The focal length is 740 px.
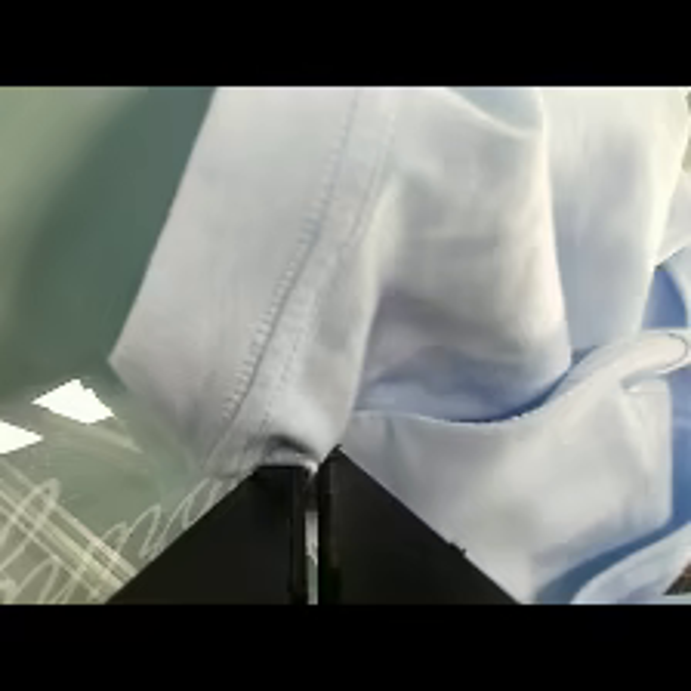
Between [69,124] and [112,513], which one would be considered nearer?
[69,124]

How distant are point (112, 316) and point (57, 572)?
66mm

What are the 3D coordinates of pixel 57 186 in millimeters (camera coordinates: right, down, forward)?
(-52, -33, 144)

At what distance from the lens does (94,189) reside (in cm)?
15.0

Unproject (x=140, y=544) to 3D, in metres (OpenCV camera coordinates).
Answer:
(-0.049, 0.050, 0.200)

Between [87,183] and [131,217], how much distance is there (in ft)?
0.041

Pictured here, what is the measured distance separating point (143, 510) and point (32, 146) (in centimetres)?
9.8

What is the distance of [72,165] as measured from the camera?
14.5 centimetres

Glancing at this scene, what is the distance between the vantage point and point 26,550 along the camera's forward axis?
17.1cm

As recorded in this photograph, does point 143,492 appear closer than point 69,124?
No

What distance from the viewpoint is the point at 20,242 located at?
14.2 cm

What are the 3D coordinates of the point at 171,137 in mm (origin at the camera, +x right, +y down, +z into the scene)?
(-32, -47, 158)

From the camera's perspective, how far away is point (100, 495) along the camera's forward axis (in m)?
0.182

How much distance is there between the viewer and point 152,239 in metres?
0.164

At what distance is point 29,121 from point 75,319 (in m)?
0.042

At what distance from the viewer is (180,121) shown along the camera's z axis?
15.9 cm

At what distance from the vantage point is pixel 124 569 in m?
0.199

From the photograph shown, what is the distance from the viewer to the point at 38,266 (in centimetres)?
14.7
